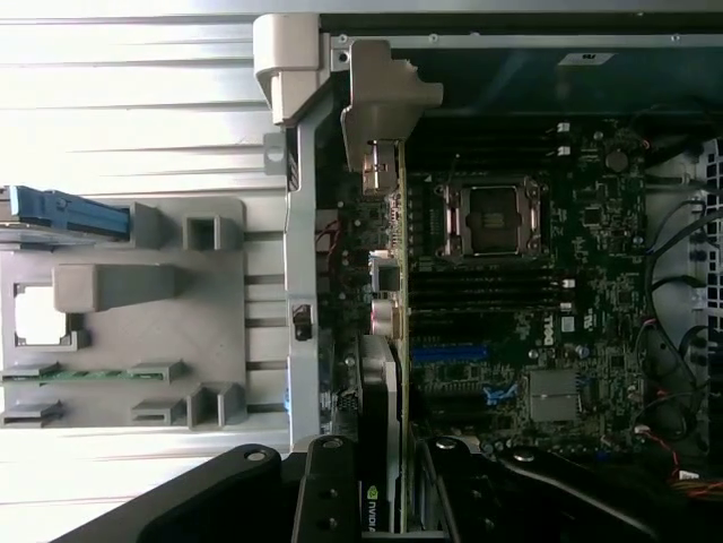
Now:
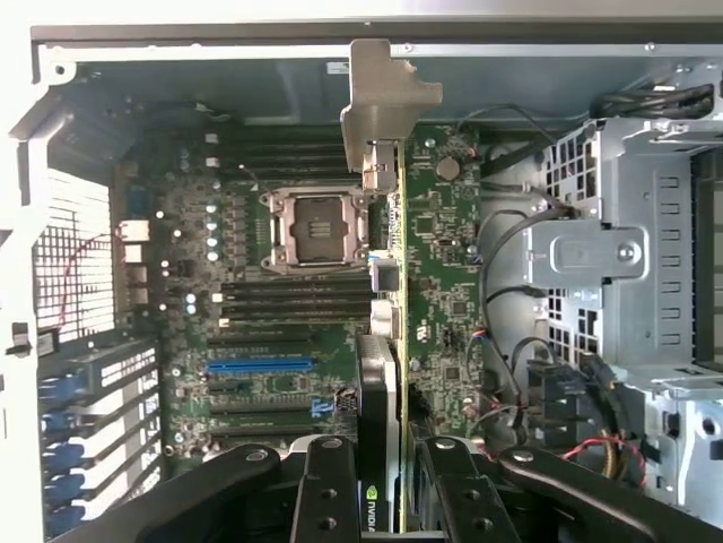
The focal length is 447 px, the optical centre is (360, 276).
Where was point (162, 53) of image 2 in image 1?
[441, 42]
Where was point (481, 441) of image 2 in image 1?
[646, 428]
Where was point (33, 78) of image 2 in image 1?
[318, 65]
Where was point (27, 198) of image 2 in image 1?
[296, 183]
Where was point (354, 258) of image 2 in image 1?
[527, 248]
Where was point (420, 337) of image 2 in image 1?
[587, 326]
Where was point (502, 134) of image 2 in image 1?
[665, 127]
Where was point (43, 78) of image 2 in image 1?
[326, 65]
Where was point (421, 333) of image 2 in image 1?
[588, 321]
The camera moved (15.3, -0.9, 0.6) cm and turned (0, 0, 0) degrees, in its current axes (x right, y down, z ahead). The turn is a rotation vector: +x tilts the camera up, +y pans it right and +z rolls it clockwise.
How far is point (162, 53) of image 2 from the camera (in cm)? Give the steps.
Same point in image 1: (441, 42)
Lens distortion: small
With the camera's turn undone = (441, 42) rotated by (0, 0, 0) degrees = (441, 42)
Shift in x = 441 - 162 = 279 px
Pixels from centre = 441 - 360 = 81 px
Depth = (focal length * move right - pixels from centre * move ahead) / shift = (447 * 15.3 - 81 * 0.6) / 279 = (6839.1 - 48.6) / 279 = 6790.5 / 279 = 24.3 cm
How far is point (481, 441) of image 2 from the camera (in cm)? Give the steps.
Same point in image 1: (646, 428)
Lens distortion: small
With the camera's turn undone = (646, 428) rotated by (0, 0, 0) degrees = (646, 428)
Shift in x = 646 - 481 = 165 px
Pixels from centre = 646 - 360 = 286 px
Depth = (focal length * move right - pixels from centre * move ahead) / shift = (447 * 15.3 - 286 * 0.6) / 165 = (6839.1 - 171.6) / 165 = 6667.5 / 165 = 40.4 cm
